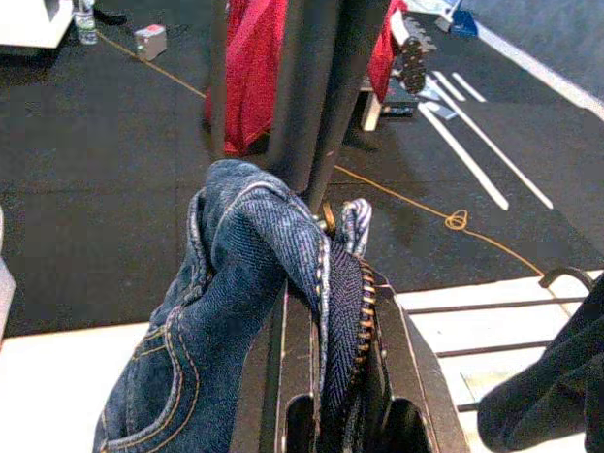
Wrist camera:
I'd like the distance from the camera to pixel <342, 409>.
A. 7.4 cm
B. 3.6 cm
A. 7.4 cm
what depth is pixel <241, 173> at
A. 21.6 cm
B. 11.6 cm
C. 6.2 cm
B. 11.6 cm
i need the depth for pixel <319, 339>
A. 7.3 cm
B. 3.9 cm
A. 7.3 cm
